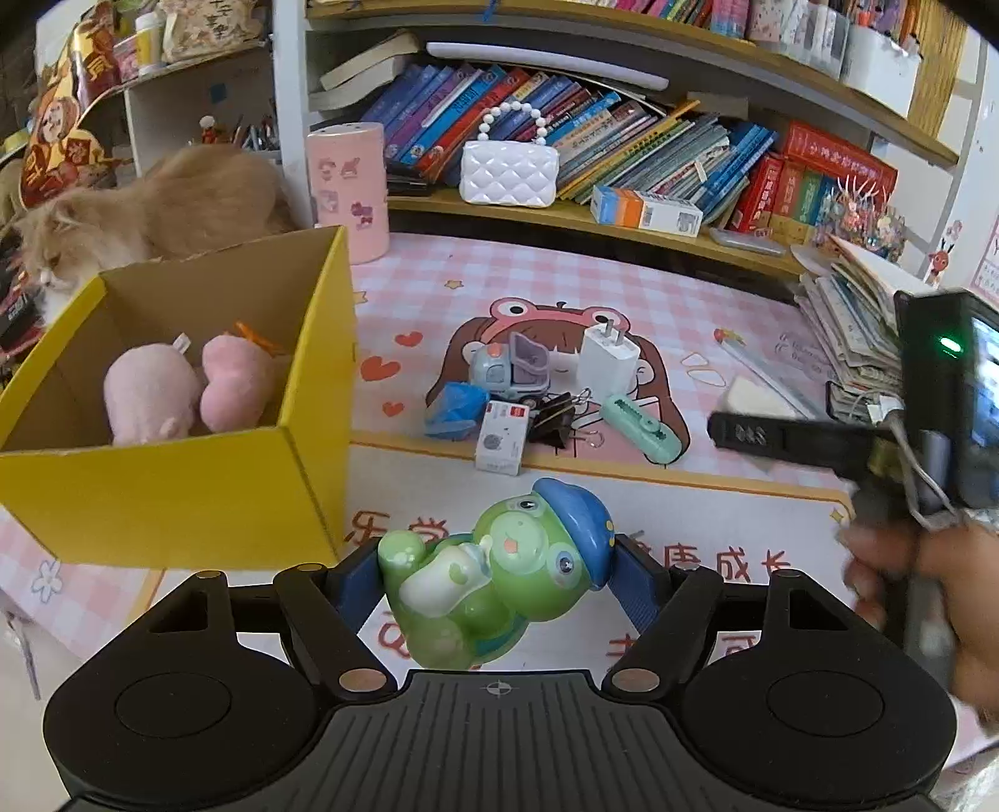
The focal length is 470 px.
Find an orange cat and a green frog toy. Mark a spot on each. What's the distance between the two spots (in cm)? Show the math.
Orange cat: pixel (216, 195), depth ≈ 44.9 cm
Green frog toy: pixel (466, 596), depth ≈ 12.1 cm
Gap across the image ≈ 48.5 cm
Depth gap = 44.9 - 12.1 = 32.8 cm
Distance = √(gap across the image² + depth gap²) = √(48.5² + 32.8²) = 58.5 cm
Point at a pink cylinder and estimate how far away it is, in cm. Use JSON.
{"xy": [344, 153], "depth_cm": 41.2}
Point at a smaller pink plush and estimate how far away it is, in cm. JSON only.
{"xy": [237, 393], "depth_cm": 28.9}
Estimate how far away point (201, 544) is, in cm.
21.6
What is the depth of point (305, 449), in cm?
19.3
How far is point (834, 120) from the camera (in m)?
0.507
